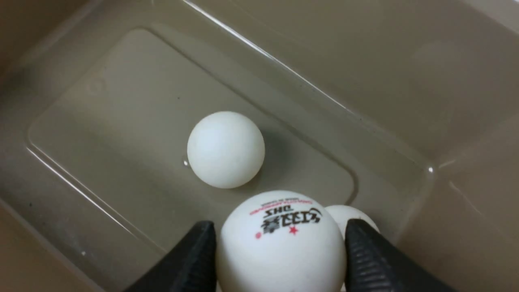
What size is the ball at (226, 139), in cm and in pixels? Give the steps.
Actual size ≈ 3.7 cm
Endpoints: (226, 111), (226, 188)
Size in pixels = 188 − 111 = 77 px
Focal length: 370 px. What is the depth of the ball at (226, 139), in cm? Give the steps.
Depth = focal length × actual size / size in pixels = 370 × 3.7 / 77 = 17.8 cm
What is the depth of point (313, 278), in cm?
9.2
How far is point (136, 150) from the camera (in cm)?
20.5
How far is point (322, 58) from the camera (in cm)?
21.2
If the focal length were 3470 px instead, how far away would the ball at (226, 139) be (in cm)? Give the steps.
Depth = focal length × actual size / size in pixels = 3470 × 3.7 / 77 = 166.7 cm
